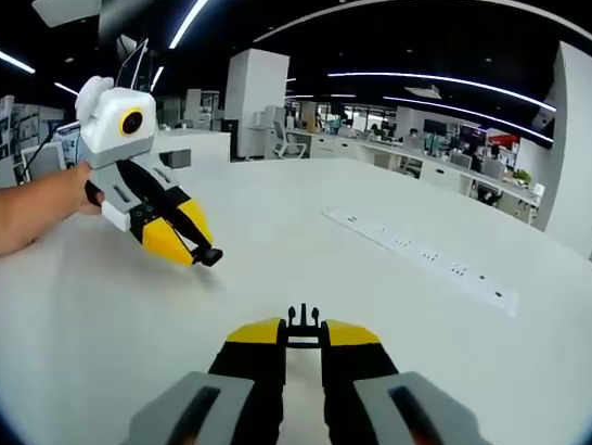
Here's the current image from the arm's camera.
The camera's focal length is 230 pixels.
Query: distance from the point at (251,84) to the point at (240,295) (cm)?
Result: Around 488 centimeters, point to point.
Query: What depth does the camera see the point at (470,137) at (cm)?
Result: 324 centimeters or so.
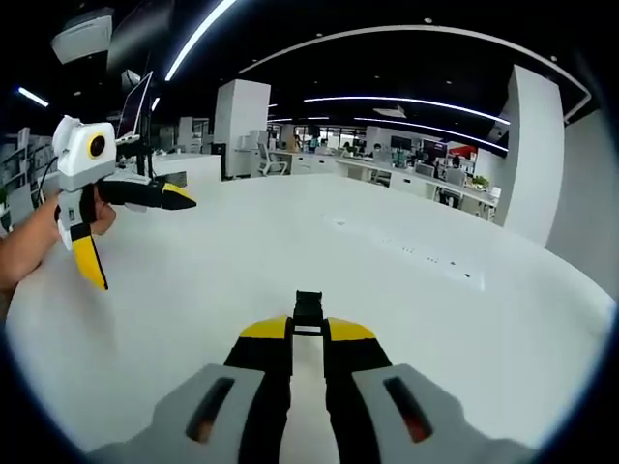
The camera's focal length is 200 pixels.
Query: distance from the point at (188,146) to the point at (347,97) (cm)?
Result: Around 454 centimeters, point to point.
Query: What depth does the camera see the point at (407,100) at (cm)?
Result: 349 centimeters or so.
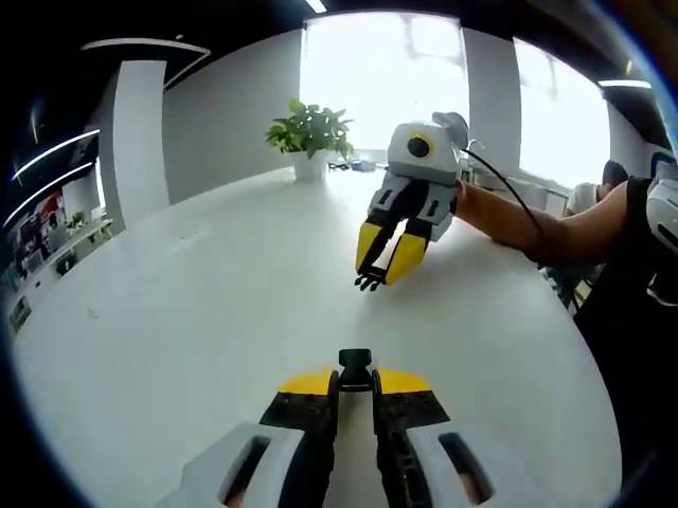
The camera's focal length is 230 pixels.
Query: distance from the point at (372,361) to the point at (463,106) (cm)?
Result: Around 246 centimeters, point to point.
Query: What depth does the camera see the point at (364,412) at (cm)?
Result: 11 centimeters or so.
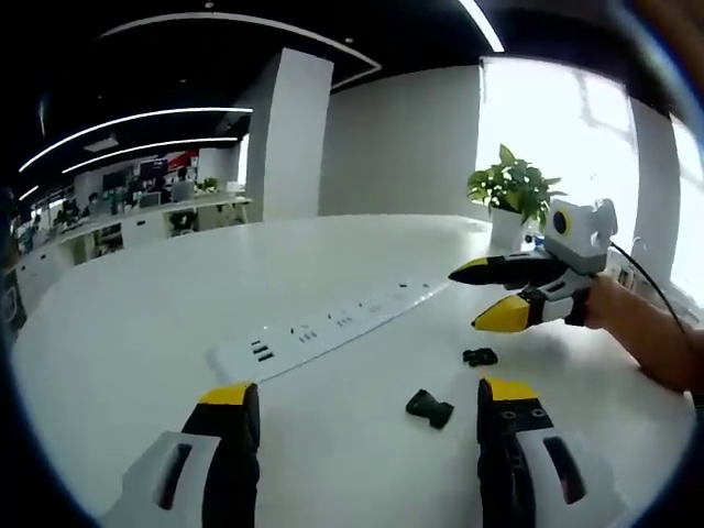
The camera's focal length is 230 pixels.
Query: distance from the point at (333,395) to the point at (326,336) (cm)?
Result: Around 7 centimeters, point to point.
Query: What depth does the camera see the point at (342,98) at (cm)?
Result: 266 centimeters or so.
